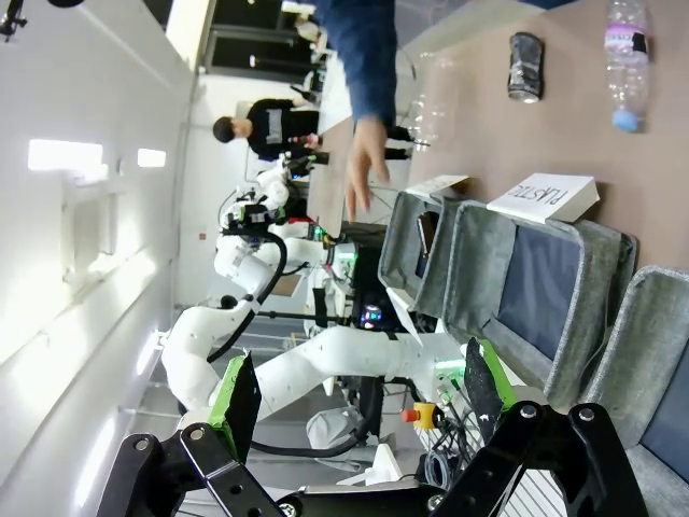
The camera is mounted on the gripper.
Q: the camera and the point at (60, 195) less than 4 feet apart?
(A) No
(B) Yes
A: (A)
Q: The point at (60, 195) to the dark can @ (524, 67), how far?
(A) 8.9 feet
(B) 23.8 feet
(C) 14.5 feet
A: (A)
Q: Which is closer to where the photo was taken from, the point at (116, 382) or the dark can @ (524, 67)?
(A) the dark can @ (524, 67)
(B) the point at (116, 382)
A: (A)
